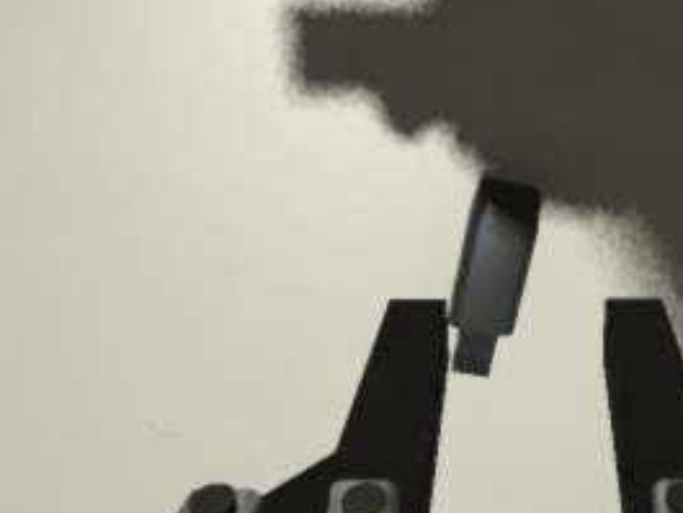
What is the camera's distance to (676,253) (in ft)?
0.629

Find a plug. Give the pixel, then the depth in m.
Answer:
(493, 269), 0.187 m

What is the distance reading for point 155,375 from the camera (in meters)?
0.226

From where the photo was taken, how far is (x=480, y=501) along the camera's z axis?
0.232 metres

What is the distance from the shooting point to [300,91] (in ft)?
0.613

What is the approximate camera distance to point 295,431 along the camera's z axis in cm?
22.9

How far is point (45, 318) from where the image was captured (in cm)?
22.2
